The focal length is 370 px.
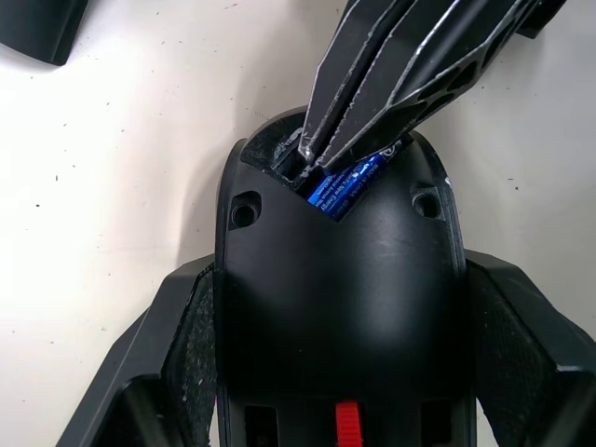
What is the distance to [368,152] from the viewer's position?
79 millimetres

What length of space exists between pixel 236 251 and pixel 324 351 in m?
0.03

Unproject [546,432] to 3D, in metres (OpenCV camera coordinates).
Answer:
(0.040, 0.033, 0.058)

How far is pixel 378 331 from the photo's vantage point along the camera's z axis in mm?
75

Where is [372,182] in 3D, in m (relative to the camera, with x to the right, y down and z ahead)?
(0.016, -0.010, 0.081)

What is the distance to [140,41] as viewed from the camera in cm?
12.7

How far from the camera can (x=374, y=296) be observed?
3.04 inches

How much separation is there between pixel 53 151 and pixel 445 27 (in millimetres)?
120

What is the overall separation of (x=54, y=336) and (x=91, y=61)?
3.63 inches

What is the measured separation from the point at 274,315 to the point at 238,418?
0.077 feet

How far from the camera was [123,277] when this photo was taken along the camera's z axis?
10.7cm

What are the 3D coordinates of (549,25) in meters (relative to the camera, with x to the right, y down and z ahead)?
(0.086, -0.069, 0.123)

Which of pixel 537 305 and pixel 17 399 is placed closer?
pixel 537 305

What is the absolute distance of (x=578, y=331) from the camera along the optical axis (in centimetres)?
6.0

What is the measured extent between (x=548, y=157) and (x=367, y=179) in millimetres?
71

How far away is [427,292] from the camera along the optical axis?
0.08 m

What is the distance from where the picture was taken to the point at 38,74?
4.96 inches

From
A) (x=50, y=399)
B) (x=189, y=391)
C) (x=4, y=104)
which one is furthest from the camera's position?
(x=4, y=104)

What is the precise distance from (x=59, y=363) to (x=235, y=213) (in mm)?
70

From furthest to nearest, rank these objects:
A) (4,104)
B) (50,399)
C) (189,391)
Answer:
1. (4,104)
2. (50,399)
3. (189,391)

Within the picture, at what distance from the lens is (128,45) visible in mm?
127

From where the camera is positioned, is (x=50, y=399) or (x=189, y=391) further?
(x=50, y=399)

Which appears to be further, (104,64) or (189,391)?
(104,64)
